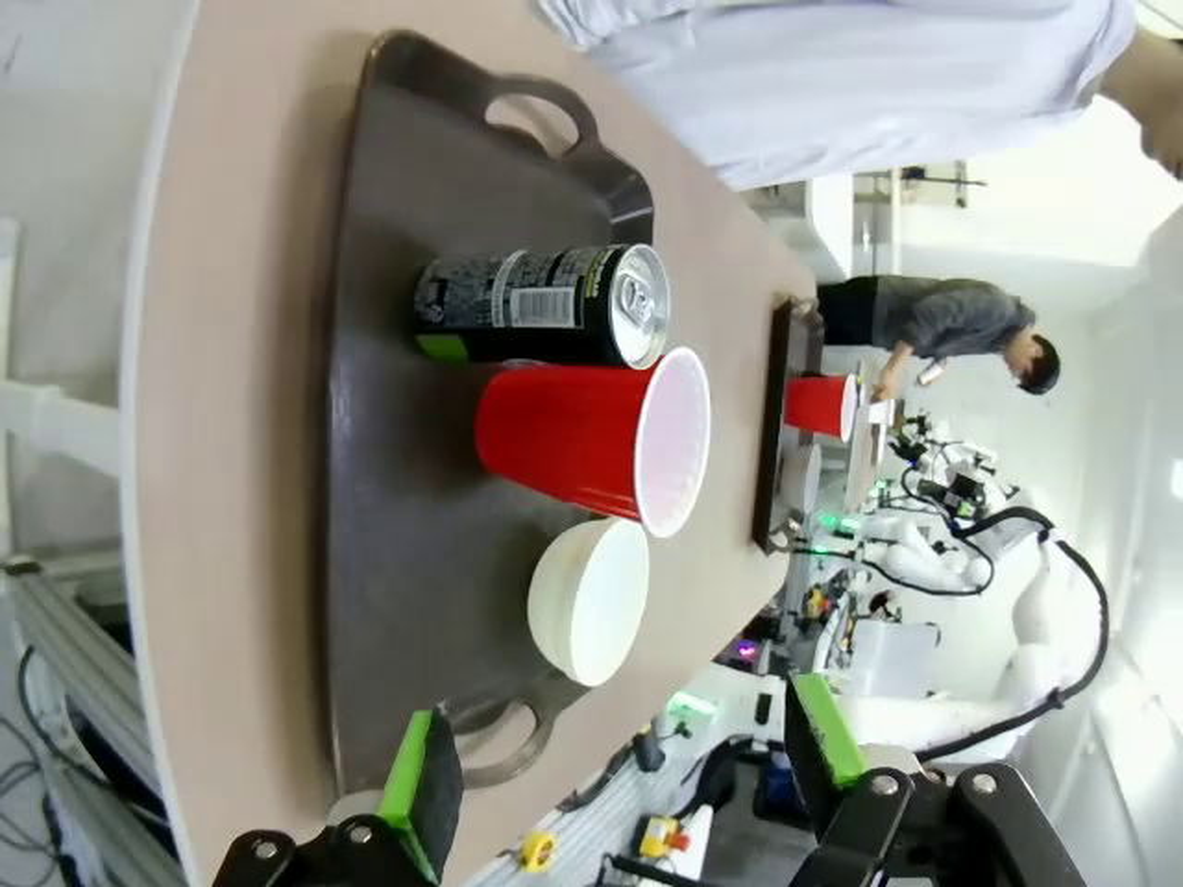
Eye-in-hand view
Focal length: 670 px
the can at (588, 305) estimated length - 116 mm.
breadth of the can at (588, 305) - 44 mm.
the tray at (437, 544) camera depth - 345 mm.
